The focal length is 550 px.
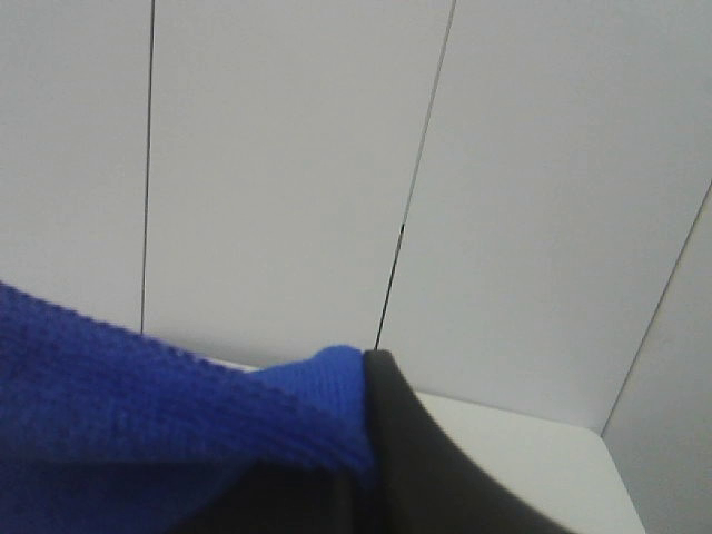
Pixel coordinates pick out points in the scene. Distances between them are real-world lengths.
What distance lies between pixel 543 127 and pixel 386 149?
0.21 metres

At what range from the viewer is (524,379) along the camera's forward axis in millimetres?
887

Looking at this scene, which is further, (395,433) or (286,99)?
(286,99)

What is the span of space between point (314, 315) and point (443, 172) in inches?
11.82

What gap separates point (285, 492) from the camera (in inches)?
2.69

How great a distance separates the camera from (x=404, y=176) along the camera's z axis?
0.77 meters

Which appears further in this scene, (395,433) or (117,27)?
(117,27)

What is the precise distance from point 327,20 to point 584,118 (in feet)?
1.16

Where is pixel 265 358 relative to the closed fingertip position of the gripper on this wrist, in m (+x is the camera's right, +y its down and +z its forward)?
(-0.150, 0.152, 0.797)

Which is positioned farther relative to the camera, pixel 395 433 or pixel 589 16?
pixel 589 16

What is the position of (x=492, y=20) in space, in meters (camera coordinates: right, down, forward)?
(0.167, -0.279, 0.690)

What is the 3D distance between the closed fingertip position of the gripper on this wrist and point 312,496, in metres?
0.05

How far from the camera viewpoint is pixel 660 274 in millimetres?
791

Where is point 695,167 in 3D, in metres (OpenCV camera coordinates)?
(0.441, -0.104, 0.730)

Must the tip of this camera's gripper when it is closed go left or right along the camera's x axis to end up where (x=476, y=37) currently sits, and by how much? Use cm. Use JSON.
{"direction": "right", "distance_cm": 15.0}

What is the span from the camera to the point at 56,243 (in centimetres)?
87.8

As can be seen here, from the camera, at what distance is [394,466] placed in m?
0.07

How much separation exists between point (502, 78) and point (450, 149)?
10.9cm

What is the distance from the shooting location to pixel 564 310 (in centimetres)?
83.0

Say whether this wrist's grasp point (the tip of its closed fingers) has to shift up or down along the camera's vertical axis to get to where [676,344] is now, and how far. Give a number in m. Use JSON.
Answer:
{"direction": "down", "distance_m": 0.106}

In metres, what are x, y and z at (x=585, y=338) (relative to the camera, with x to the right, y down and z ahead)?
(0.346, 0.137, 0.845)

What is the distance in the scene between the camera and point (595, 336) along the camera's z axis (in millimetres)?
843

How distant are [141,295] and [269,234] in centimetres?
24.2

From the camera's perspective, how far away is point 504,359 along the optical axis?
87.5 centimetres

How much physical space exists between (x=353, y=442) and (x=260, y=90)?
2.363 ft
